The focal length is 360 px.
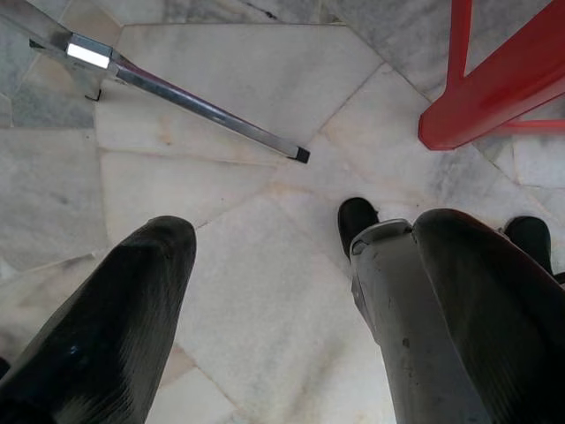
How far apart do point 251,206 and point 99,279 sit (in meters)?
0.58

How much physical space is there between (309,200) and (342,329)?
0.24 m

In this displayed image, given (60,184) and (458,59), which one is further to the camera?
(60,184)

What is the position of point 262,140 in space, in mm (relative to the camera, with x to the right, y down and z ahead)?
(-35, -102, 523)

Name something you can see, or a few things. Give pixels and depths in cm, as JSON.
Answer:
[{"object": "metal bar", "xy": [194, 102], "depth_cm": 43.3}]

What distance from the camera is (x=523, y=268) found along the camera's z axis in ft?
0.23

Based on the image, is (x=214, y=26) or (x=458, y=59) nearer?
(x=458, y=59)

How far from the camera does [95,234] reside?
668mm

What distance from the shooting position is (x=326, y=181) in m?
0.63

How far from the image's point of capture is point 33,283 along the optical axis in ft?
2.25

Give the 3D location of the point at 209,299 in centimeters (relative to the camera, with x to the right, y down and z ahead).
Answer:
(-14.1, 16.1, 65.7)

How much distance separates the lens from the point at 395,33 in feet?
2.01

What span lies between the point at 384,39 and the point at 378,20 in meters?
0.03

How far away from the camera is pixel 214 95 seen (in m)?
0.64

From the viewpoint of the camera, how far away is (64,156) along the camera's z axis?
668 mm

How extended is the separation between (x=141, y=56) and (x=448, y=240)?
0.70 metres

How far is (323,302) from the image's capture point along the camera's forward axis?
64.0cm
